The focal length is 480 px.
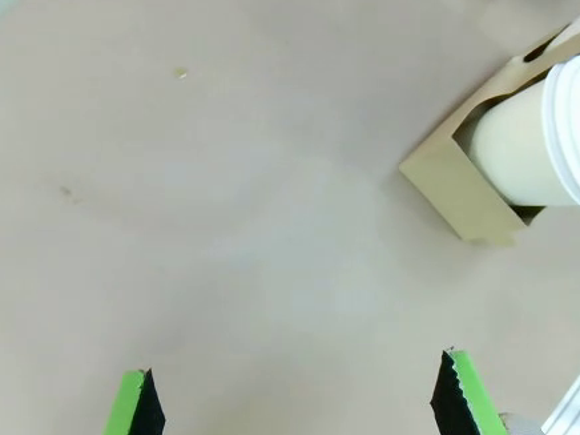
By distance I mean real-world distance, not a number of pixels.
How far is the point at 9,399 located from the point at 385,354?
300 mm

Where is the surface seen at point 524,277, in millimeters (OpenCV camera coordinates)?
(208, 50, 390)

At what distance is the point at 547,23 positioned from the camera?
1.426 feet

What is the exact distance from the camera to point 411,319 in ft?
1.211

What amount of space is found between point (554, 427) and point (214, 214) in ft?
1.730

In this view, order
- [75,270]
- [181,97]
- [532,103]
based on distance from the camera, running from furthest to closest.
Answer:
1. [181,97]
2. [75,270]
3. [532,103]

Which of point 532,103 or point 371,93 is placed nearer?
point 532,103

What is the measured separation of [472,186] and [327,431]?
21.3 cm

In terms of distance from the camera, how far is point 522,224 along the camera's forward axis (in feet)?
0.984

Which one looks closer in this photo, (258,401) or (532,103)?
(532,103)

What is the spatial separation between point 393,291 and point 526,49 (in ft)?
0.919

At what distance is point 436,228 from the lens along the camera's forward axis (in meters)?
0.383

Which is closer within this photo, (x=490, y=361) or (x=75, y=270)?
(x=75, y=270)

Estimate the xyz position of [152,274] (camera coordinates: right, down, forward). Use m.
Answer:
(-0.102, 0.042, 0.344)

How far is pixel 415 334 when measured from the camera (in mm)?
368

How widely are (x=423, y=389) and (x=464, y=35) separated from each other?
0.319m

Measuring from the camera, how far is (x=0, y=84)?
344mm

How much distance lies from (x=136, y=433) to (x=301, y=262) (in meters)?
0.259

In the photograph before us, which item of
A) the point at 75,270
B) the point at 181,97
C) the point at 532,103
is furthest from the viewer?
the point at 181,97

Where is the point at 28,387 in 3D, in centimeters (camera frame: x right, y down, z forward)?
(-20.2, 12.9, 31.7)

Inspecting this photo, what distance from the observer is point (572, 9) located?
445 mm

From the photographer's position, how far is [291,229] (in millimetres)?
364

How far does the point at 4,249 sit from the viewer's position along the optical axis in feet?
1.078
